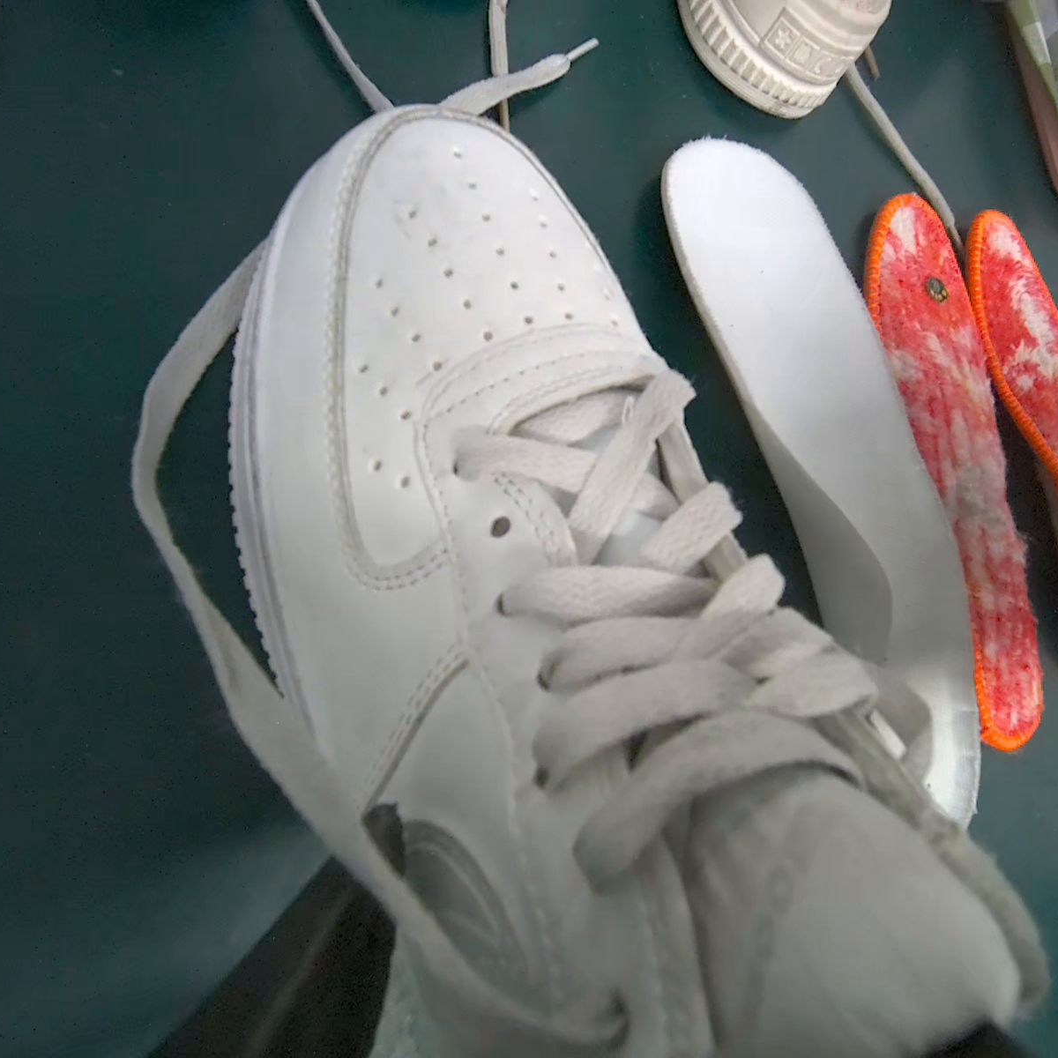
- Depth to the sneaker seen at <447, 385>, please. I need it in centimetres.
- 11.8 cm
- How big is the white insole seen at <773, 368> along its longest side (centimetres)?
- 24.6 cm
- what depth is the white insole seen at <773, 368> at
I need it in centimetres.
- 19.7 cm
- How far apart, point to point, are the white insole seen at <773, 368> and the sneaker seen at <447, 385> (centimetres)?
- 12.1 cm
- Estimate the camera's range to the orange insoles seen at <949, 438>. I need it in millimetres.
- 249 mm
